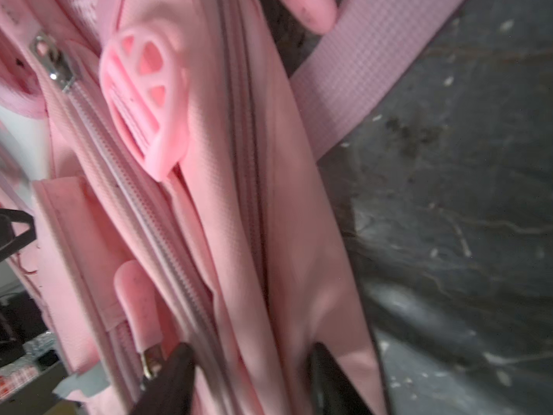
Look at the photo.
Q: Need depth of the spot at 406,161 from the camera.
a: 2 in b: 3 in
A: b
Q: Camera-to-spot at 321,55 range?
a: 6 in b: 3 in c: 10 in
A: b
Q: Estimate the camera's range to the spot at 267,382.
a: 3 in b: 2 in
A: a
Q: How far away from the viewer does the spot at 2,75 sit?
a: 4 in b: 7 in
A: a
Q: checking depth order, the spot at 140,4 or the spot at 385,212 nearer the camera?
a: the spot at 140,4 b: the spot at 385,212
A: a
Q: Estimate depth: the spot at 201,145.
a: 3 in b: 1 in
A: a
